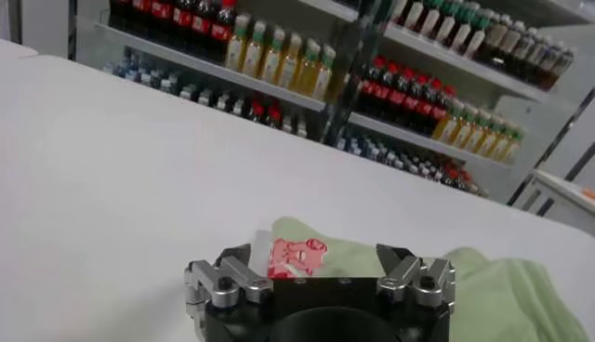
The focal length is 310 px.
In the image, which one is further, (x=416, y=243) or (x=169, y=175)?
(x=416, y=243)

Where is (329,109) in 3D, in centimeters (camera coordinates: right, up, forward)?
(12.7, 26.5, 121.9)

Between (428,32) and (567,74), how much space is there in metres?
0.687

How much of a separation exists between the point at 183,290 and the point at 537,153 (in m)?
1.657

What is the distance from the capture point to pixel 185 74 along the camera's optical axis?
1.376 metres

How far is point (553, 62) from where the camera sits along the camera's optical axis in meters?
1.303

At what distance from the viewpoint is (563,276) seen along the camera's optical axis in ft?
1.566

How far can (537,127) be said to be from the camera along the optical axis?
4.614ft

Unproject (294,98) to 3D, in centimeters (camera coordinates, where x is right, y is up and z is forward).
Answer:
(-1.4, 31.3, 123.0)

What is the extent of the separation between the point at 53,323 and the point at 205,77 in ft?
4.540

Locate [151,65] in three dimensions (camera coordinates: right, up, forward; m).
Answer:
(-0.647, 0.488, 1.346)

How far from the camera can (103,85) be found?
1.535 ft

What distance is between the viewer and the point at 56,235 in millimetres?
223

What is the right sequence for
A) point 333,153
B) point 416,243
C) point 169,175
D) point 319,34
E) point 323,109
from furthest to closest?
point 319,34 → point 323,109 → point 333,153 → point 416,243 → point 169,175

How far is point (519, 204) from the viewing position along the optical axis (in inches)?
53.41

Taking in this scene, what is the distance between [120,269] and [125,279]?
10 mm

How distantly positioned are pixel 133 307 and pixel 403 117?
1327 mm

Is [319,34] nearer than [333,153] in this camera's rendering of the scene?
No

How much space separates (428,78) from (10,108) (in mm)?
1408

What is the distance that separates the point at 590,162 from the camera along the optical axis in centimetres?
220.1

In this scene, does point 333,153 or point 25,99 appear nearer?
point 25,99

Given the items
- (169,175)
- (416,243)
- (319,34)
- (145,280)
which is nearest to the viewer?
(145,280)

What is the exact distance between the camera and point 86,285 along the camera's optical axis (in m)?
0.200
